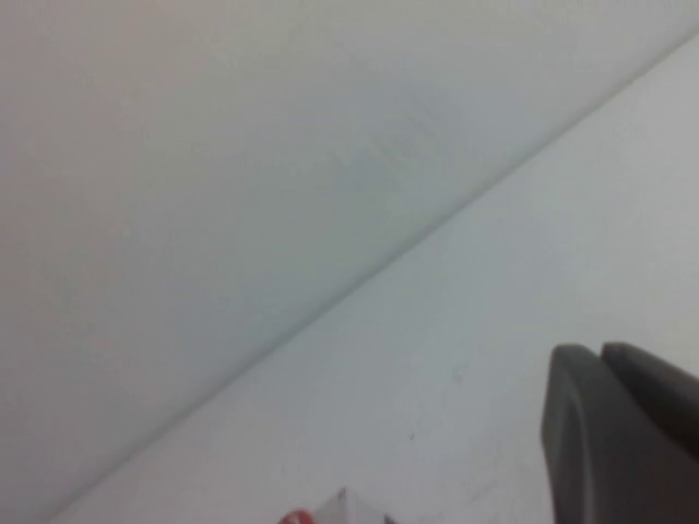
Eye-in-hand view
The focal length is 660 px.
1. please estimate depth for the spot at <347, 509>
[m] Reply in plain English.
Measured from the camera, the spot at <347, 509> is 0.381 m away.
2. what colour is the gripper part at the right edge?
it's dark grey, close to black.
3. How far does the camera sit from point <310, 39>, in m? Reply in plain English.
In camera coordinates, point <310, 39> has a depth of 0.593 m.
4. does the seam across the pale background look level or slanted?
it's slanted, rising from the lower left to the upper right.
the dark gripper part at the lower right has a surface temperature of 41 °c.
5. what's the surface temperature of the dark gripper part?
41 °c
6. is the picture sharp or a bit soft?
it's a bit soft and blurry overall.
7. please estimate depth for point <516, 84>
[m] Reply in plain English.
Point <516, 84> sits 0.645 m from the camera.
